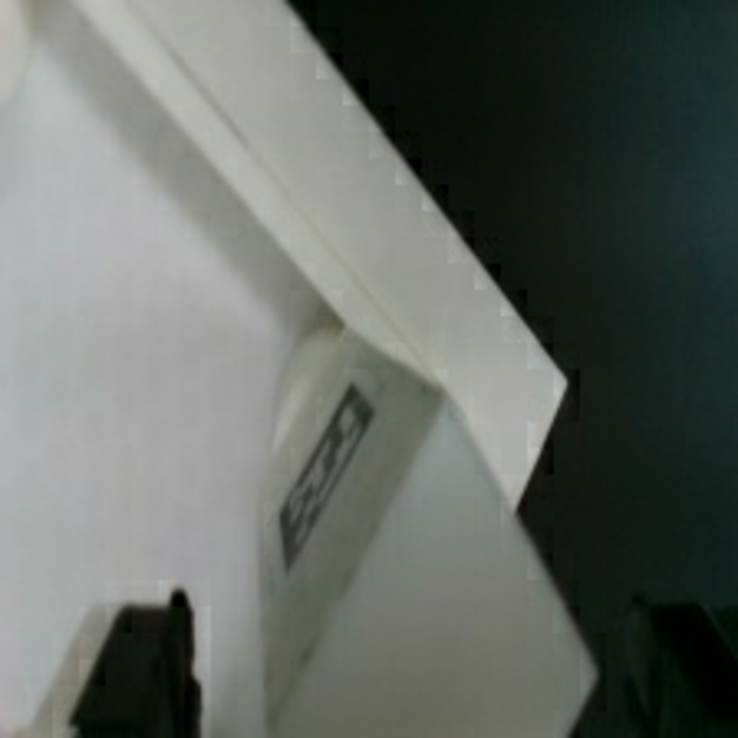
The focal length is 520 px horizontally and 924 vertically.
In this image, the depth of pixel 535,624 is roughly 0.067 m.
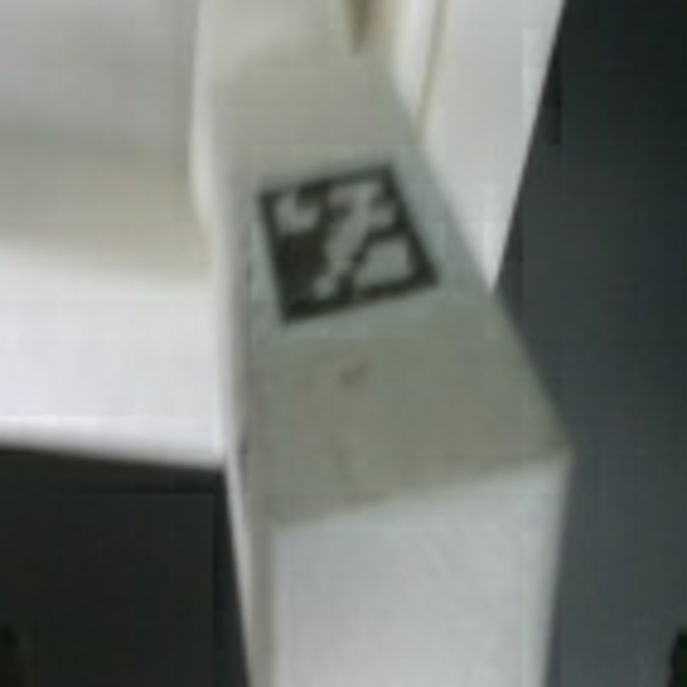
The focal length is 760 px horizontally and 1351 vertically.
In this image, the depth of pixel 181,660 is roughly 0.257 m.
